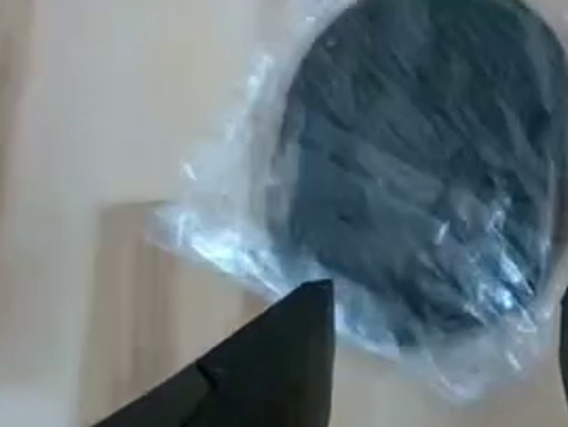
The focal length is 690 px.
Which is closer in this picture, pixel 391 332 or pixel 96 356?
pixel 391 332

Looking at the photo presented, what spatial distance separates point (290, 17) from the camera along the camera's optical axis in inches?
7.54

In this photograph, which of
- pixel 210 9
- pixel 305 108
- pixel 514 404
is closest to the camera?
pixel 514 404

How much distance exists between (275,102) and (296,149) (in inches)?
0.78

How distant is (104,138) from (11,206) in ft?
0.10

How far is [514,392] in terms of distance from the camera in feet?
0.48

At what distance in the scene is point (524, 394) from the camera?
0.476ft

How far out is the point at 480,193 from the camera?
6.05 inches

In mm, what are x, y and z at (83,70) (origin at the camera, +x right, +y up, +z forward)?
(-58, 42, 209)

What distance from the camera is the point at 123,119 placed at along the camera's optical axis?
20.0 cm

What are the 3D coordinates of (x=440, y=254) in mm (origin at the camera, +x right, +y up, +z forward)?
(36, -9, 153)

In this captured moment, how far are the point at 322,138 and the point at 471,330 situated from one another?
5.9 centimetres

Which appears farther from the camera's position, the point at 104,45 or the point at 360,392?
the point at 104,45

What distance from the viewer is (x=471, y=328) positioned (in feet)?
0.49

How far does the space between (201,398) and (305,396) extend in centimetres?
1.9

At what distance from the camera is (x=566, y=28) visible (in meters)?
0.16

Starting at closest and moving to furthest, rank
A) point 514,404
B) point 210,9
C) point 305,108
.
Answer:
point 514,404 → point 305,108 → point 210,9

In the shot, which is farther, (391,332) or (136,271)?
(136,271)

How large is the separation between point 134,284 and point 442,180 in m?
0.08

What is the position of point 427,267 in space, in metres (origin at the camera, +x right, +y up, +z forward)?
(0.033, -0.012, 0.153)

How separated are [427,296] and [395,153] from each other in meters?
0.04

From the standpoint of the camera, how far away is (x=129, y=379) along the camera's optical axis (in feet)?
0.58

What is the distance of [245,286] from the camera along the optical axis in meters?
0.17
